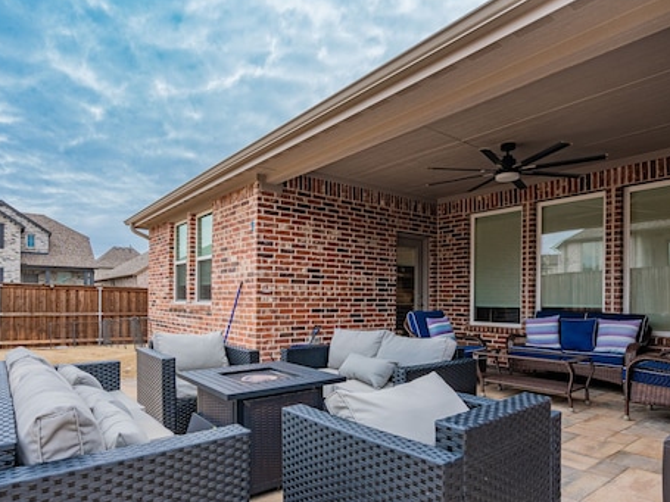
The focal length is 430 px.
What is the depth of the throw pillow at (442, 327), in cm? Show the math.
Endpoints: (427, 326), (452, 326)
True size ~ 34.1 cm
Size in the image = 452 - 427 = 25 px
Depth = focal length * true size / size in the image = 430 * 34.1 / 25 = 586.5 cm
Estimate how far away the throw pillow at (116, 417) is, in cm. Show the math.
Endpoints: (75, 387), (147, 441)
True size ~ 30.8 cm
Size in the image = sqrt((147 - 75)**2 + (441 - 387)**2) = 90 px
Depth = focal length * true size / size in the image = 430 * 30.8 / 90 = 147.2 cm
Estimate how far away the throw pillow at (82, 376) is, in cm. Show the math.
Endpoints: (57, 365), (102, 390)
True size ~ 30.1 cm
Size in the image = sqrt((102 - 57)**2 + (390 - 365)**2) = 51 px
Depth = focal length * true size / size in the image = 430 * 30.1 / 51 = 253.8 cm
